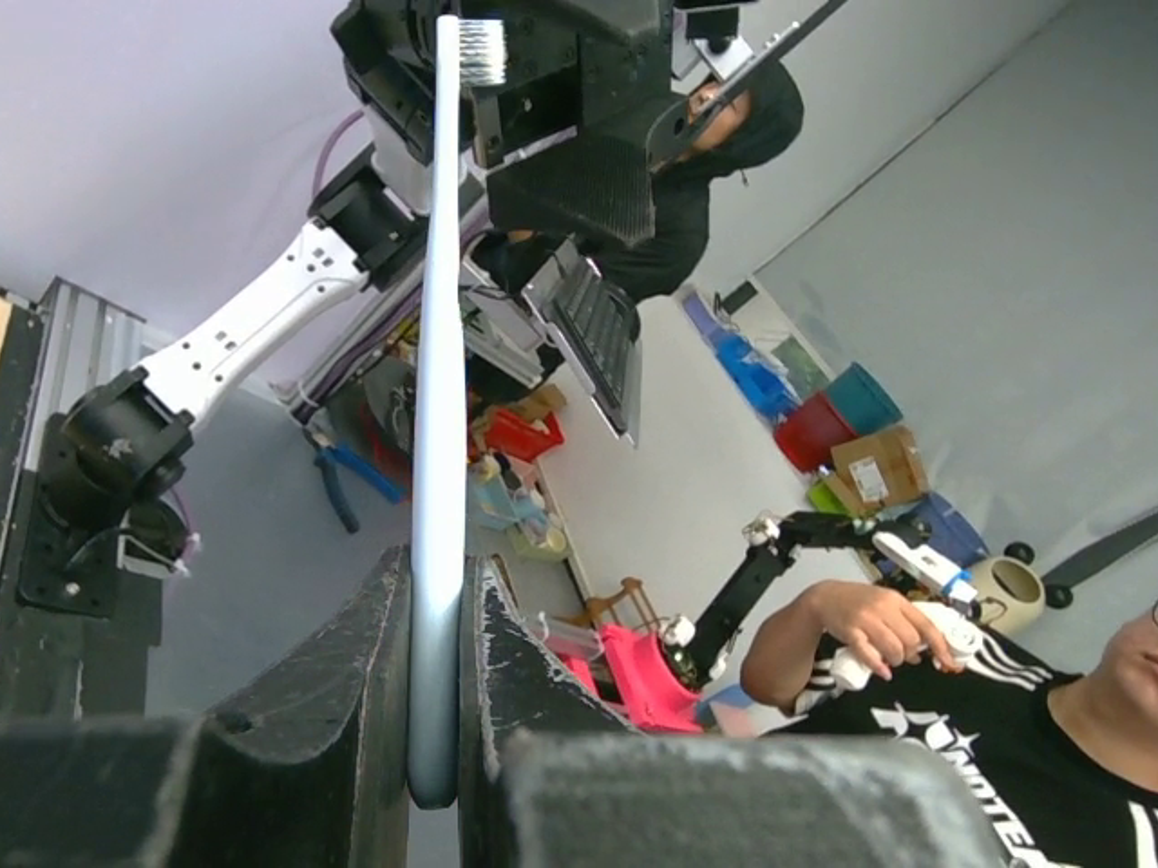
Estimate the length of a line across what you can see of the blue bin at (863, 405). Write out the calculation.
True span: about 22.1 cm
Edges: (840, 376), (883, 427)
Apparent span = sqrt((883 - 840)^2 + (427 - 376)^2) = 67 px
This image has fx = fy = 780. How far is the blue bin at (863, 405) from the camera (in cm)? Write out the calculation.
Distance from the camera = focal length * true span / apparent span = 780 * 22.1 / 67 = 257.3 cm
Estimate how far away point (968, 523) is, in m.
2.41
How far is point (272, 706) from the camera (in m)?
0.08
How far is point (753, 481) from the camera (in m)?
2.71
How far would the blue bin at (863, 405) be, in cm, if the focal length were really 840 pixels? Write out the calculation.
Distance from the camera = focal length * true span / apparent span = 840 * 22.1 / 67 = 277.1 cm
